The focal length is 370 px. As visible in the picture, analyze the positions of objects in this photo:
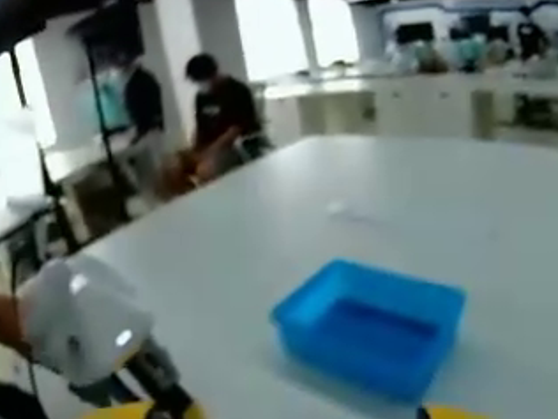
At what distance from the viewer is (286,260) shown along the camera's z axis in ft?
1.87

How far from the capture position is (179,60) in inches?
147.14

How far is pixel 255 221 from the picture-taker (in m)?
0.72

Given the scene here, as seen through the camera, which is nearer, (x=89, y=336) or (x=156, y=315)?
(x=89, y=336)

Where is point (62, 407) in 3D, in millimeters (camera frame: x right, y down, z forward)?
(-253, 227, 340)

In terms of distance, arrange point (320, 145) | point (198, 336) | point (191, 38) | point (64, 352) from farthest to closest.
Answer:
point (191, 38), point (320, 145), point (198, 336), point (64, 352)

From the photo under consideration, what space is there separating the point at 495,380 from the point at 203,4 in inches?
158.67

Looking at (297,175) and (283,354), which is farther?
(297,175)

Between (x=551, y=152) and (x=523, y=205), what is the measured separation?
385mm

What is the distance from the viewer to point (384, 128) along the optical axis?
9.094 feet

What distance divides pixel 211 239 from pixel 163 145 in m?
1.96

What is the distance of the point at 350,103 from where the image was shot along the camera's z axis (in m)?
3.59

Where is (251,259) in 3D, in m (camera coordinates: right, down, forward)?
(-0.044, 0.079, 0.596)

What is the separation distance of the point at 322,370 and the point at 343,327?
6.5cm

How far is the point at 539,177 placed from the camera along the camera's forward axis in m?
0.68

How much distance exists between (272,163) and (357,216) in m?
0.47

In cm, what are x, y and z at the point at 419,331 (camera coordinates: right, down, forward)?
(15.1, 13.1, 37.0)

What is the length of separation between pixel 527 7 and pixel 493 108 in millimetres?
2449

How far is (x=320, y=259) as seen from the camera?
55.7 centimetres

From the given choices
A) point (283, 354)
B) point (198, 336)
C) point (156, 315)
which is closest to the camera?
point (283, 354)

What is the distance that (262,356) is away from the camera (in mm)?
390

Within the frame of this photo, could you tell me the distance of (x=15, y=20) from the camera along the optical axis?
23.07 inches

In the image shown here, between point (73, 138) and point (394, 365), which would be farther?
point (73, 138)
